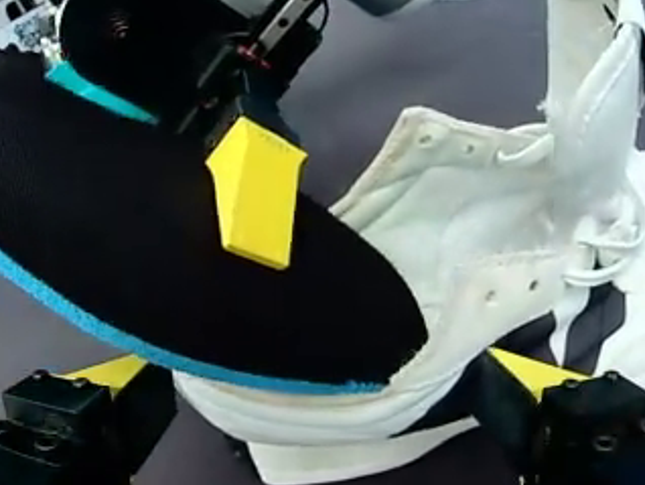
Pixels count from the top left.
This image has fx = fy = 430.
Can you tell me whether the spot at (177, 122) or the insole at pixel (69, 183) is closer to the camera? Reply in plain English. The insole at pixel (69, 183), I think.
Need to know the nearer one: the spot at (611, 291) or the spot at (246, 41). Reply in plain English. Closer: the spot at (611, 291)
How far away from the viewer does the spot at (623, 293) sit? Use metres. Reply in plain English. 0.13 m, roughly.
How much larger is the depth of the spot at (433, 74) than that of the spot at (428, 406)? Use metres. Reply in plain English. The spot at (433, 74) is 0.28 m farther back.
In this picture, how far from the camera is the spot at (74, 155)? Use metres. Reply in plain English. The depth is 0.09 m.
Between the insole at pixel (69, 183) and the spot at (623, 293), what's the distance? Use metres. Reply in plain English. Close to 0.18 m.
